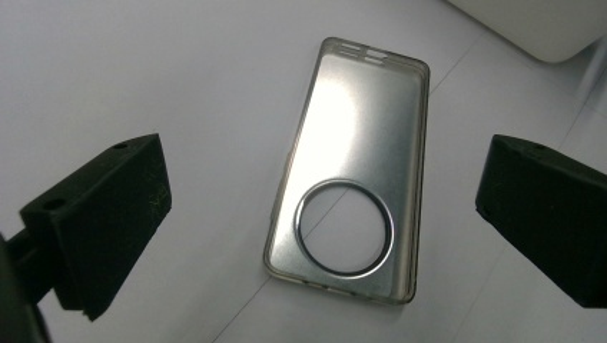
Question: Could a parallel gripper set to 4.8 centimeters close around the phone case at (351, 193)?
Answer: No.

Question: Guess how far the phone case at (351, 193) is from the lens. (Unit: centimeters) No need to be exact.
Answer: I'd estimate 18 centimeters.

